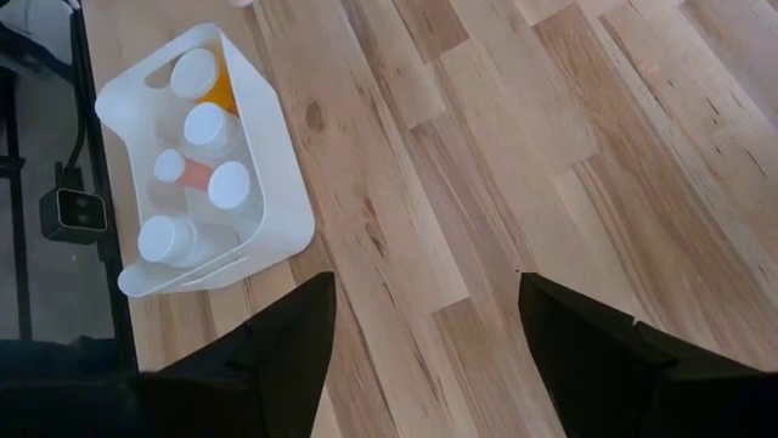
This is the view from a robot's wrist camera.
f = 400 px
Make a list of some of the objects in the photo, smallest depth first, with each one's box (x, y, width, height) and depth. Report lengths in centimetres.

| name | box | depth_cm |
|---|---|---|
| white bottle | [208, 161, 53, 59] | 28.3 |
| white bottle | [137, 215, 101, 54] | 29.6 |
| white bottle | [184, 102, 60, 57] | 29.7 |
| pink bottle | [154, 150, 60, 41] | 31.5 |
| white plastic basket | [96, 23, 219, 274] | 36.4 |
| black square device | [39, 189, 68, 56] | 37.4 |

